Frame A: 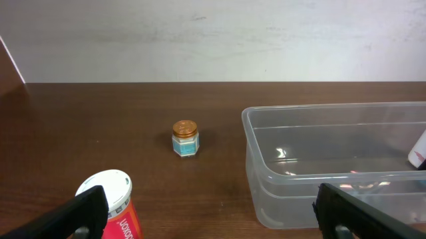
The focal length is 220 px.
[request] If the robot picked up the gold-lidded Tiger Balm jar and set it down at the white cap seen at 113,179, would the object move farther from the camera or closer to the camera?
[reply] closer
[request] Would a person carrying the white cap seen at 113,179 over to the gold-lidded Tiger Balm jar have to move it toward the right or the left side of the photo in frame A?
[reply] right
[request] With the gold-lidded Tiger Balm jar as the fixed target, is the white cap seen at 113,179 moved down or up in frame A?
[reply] up
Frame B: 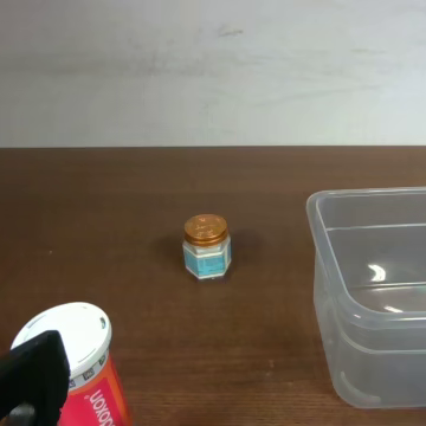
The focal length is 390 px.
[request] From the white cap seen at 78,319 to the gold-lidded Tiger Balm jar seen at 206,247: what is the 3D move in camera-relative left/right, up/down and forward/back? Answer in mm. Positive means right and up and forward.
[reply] (32, 15, 177)
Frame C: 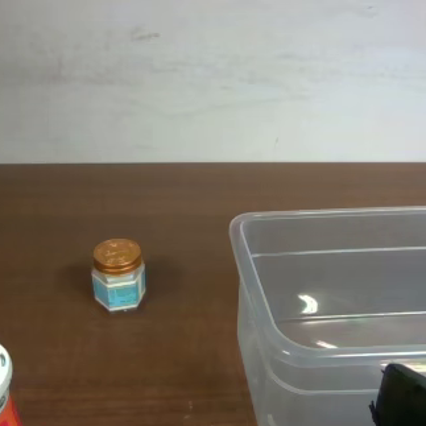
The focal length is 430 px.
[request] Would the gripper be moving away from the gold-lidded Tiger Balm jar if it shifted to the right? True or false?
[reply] True
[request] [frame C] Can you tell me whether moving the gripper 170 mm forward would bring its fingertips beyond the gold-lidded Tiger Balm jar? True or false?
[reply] False
